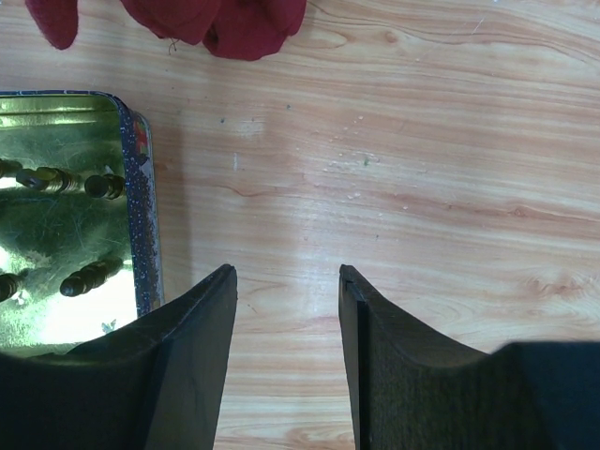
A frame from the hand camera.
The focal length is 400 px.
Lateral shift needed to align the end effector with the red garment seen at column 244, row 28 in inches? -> 1.2 to the left
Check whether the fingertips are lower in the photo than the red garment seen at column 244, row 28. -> yes
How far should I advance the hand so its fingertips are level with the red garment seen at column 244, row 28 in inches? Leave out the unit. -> 6.7
